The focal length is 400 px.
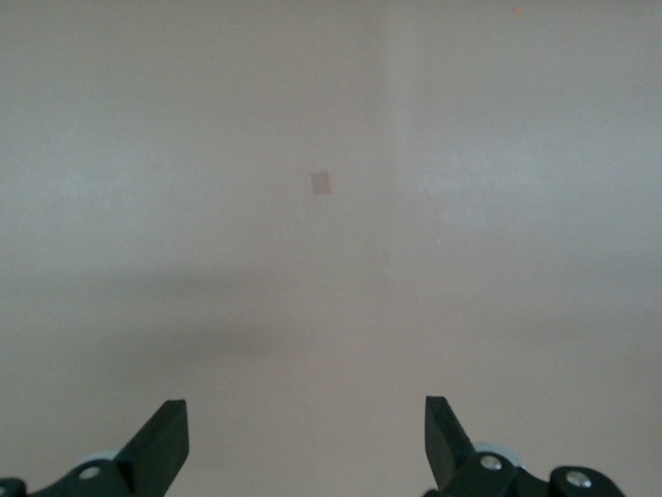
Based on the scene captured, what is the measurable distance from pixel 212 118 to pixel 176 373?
35.5cm

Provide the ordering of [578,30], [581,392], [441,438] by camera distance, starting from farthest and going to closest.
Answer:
[581,392]
[578,30]
[441,438]

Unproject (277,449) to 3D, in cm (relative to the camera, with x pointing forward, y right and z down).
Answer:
(57.4, -7.7, 29.1)

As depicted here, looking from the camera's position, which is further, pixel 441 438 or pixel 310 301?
pixel 310 301

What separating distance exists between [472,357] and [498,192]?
230mm

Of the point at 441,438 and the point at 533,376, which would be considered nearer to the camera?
the point at 441,438

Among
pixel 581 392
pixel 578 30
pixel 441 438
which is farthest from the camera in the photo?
pixel 581 392

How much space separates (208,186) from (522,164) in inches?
16.59

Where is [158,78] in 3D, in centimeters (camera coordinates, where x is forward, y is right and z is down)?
(53.0, -22.7, -22.4)

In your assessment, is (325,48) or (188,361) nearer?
(325,48)

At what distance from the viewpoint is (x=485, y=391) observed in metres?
0.561

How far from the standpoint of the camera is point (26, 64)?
0.531 m

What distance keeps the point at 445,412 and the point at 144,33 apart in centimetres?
58.8

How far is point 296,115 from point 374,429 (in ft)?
1.469

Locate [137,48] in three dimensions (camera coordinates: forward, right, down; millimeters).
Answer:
(527, -253, -262)

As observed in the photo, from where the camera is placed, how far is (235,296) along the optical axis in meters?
0.555

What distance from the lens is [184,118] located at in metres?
0.534

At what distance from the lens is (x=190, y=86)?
0.530 m

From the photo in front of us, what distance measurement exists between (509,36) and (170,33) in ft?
1.446

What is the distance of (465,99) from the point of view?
0.526 m

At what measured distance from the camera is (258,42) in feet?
1.718

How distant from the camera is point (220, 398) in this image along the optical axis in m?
0.569

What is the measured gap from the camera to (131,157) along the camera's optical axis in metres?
0.540
